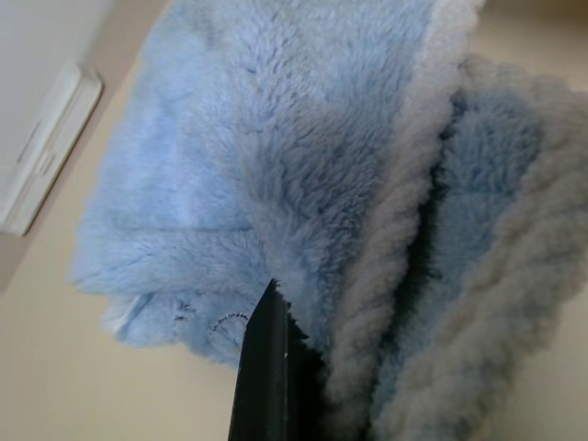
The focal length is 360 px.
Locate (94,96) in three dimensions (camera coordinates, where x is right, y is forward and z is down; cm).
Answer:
(-20.2, 37.1, -12.9)

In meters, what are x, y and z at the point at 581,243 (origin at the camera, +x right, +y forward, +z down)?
(0.051, 0.062, 0.004)

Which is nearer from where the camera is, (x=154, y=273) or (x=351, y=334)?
(x=351, y=334)

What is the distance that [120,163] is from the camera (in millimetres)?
132

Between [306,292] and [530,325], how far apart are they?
3.7 cm

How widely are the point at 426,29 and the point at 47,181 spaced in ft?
1.397

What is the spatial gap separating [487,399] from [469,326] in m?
0.012

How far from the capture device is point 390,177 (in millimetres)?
66

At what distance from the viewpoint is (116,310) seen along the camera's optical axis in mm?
119

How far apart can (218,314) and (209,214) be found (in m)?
0.029

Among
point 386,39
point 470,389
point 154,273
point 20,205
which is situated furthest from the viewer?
point 20,205

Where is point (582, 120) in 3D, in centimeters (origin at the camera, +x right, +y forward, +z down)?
(5.1, 6.2, -1.7)

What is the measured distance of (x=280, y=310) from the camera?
0.065 metres

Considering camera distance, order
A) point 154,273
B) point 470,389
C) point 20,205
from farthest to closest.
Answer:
point 20,205
point 154,273
point 470,389

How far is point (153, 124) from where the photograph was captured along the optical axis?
0.132 m

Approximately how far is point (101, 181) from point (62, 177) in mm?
297

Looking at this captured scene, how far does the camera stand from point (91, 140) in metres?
0.349

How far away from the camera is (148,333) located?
11.3cm

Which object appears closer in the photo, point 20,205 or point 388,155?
point 388,155

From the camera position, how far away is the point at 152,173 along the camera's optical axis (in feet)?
0.409

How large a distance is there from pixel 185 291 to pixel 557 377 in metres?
0.099

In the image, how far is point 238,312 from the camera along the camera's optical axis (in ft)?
0.317

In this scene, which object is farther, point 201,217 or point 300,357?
point 201,217
